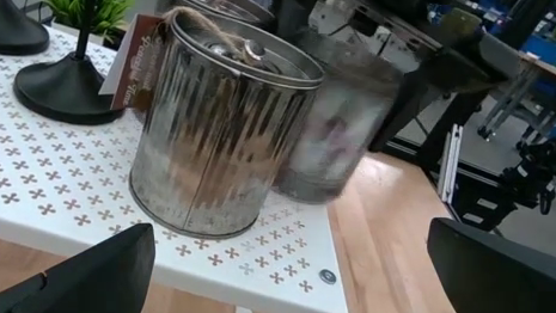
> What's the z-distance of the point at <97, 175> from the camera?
Depth: 20.0 cm.
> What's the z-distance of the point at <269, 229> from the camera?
That's 22.1 cm.
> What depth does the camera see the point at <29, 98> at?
Depth: 21.9 cm.
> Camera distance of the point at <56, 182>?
Depth: 18.2 cm.
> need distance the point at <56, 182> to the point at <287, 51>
Straight line: 13.4 cm.
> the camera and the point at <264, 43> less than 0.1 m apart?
no
